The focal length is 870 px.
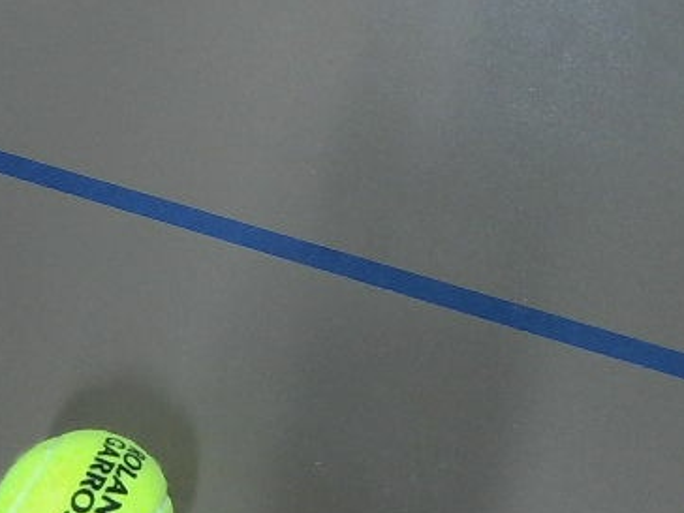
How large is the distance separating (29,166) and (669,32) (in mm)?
294

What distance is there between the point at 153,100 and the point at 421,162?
0.13 meters

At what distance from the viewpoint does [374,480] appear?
0.37 m

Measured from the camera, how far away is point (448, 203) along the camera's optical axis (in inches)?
14.73

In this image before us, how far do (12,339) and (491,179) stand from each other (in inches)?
8.87

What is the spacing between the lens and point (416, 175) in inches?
14.85

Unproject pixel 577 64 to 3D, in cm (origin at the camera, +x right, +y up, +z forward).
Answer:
(10.3, 8.4, 37.2)

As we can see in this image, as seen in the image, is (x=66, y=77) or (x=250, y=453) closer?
(x=250, y=453)

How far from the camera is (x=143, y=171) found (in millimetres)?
394

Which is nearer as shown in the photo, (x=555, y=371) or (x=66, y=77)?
(x=555, y=371)

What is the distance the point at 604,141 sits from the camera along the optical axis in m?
0.37

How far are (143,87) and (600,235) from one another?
0.706 ft

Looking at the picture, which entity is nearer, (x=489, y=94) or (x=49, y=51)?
(x=489, y=94)

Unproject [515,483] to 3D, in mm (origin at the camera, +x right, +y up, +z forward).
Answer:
(71, -92, 359)

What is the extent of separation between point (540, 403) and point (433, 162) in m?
0.11

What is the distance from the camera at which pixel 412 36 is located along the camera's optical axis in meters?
0.38

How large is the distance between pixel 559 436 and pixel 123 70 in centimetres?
25.3

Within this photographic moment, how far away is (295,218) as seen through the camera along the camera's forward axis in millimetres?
383

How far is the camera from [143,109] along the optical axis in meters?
0.40

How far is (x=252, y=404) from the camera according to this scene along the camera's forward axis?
37.7 cm

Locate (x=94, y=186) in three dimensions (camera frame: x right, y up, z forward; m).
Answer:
(-0.113, 0.032, 0.397)
